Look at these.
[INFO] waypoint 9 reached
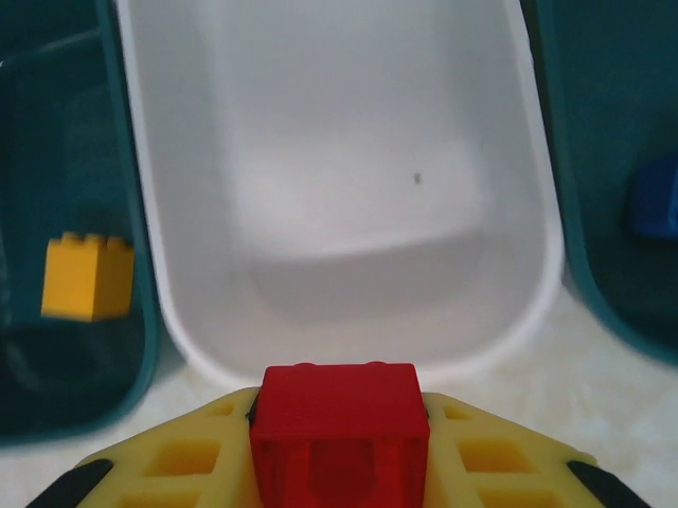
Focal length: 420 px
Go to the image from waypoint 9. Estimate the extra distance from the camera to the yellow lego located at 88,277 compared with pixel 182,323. With pixel 182,323 set to zero depth, the yellow lego located at 88,277 sits at 4.3 centimetres.
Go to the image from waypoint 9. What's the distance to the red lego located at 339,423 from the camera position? The distance between the lens and the red lego located at 339,423 is 6.8 centimetres.
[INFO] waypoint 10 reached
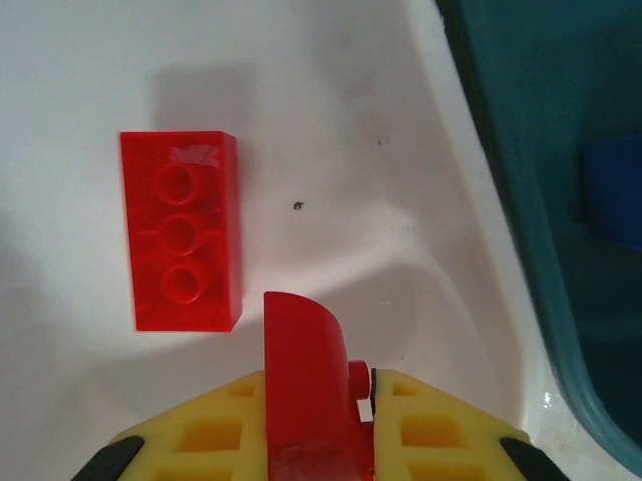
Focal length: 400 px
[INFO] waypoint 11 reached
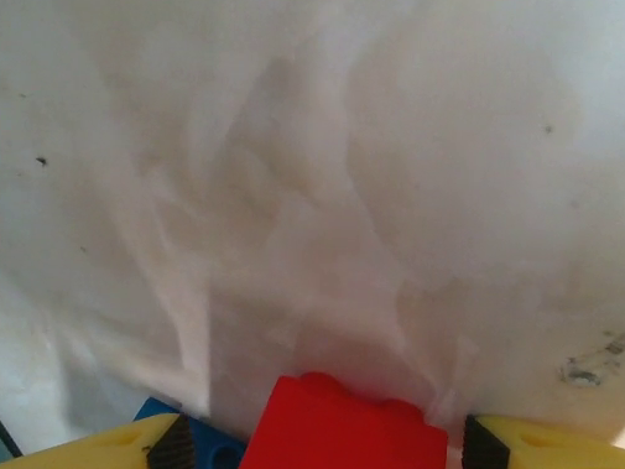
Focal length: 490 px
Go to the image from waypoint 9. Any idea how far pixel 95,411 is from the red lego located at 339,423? The Euclidean distance from pixel 95,411 to the red lego located at 339,423 measures 20.1 centimetres.
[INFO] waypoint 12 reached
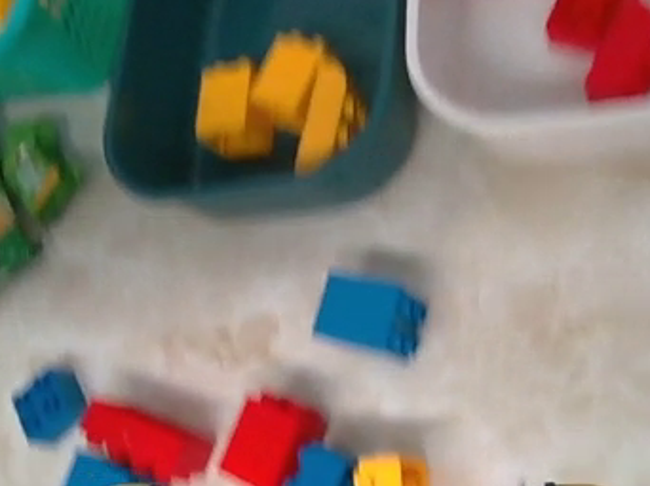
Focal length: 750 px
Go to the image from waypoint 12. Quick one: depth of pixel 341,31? The estimated depth of pixel 341,31 from the camera is 43.7 centimetres.
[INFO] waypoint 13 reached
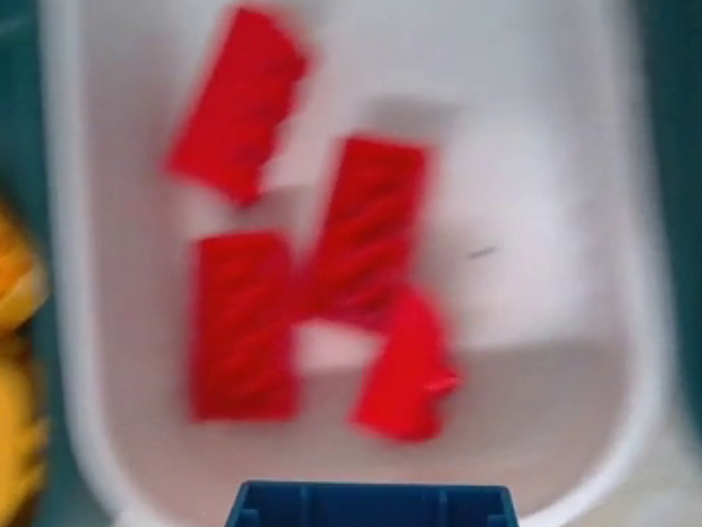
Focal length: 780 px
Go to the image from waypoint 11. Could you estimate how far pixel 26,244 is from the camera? The photo places pixel 26,244 at a depth of 9.5 centimetres.
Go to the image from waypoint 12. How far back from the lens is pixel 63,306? The camera is separated from pixel 63,306 by 46.5 centimetres.
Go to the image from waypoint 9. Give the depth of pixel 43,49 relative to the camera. By my estimate, pixel 43,49 is 25.8 centimetres from the camera.
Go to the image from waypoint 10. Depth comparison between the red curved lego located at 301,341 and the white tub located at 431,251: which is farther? Of the red curved lego located at 301,341 and the white tub located at 431,251, the more remote from the camera is the white tub.
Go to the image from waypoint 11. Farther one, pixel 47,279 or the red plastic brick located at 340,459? Given pixel 47,279 and the red plastic brick located at 340,459, the farther one from the lens is pixel 47,279.
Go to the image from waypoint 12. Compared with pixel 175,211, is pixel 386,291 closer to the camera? yep
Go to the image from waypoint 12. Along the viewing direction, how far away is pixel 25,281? The depth of pixel 25,281 is 48.6 centimetres.
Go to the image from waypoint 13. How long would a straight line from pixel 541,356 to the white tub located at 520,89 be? The direct distance between pixel 541,356 and the white tub located at 520,89 works out to 9.3 centimetres.
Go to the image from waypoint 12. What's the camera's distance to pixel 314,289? Relative to the camera, pixel 314,289 sits at a depth of 39.3 centimetres.
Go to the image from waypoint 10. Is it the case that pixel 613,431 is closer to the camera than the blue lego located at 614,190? yep
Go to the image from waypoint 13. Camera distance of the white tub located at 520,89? The white tub located at 520,89 has a depth from the camera of 27.3 centimetres.
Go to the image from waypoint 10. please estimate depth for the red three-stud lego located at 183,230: The distance from the camera to the red three-stud lego located at 183,230 is 12.4 centimetres.
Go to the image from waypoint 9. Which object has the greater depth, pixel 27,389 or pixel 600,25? Between pixel 27,389 and pixel 600,25, the one lying at greater depth is pixel 27,389.
